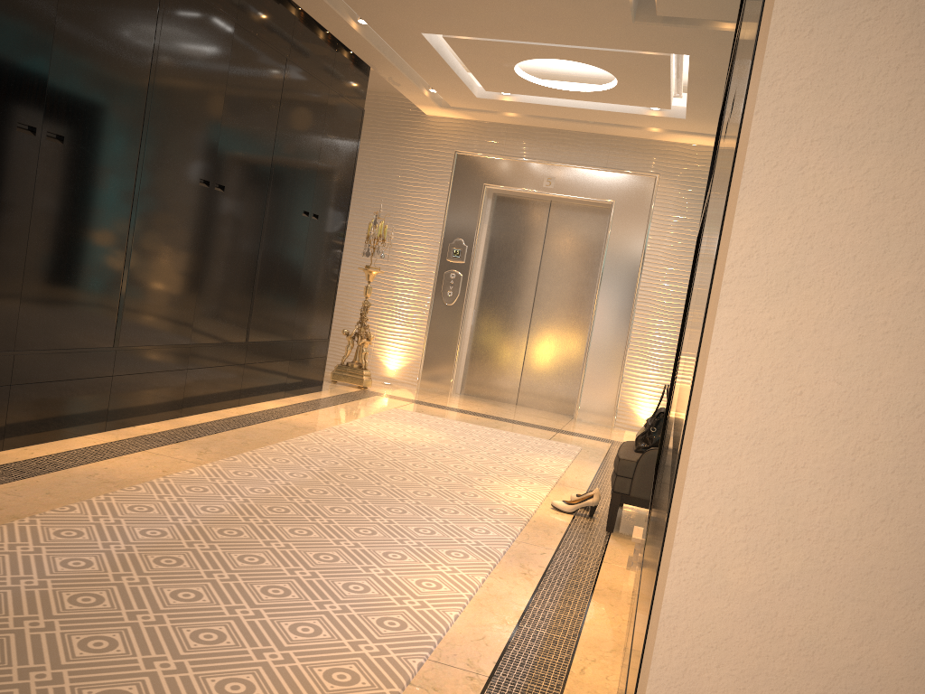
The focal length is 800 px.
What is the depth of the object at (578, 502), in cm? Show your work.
Endpoints: (552, 506), (599, 493)
Actual span ≈ 24.8 cm
Span in pixels = sqrt((599 - 552)^2 + (506 - 493)^2) = 49 px
Distance from the camera = focal length * actual span / span in pixels = 800 * 24.8 / 49 = 404.9 cm
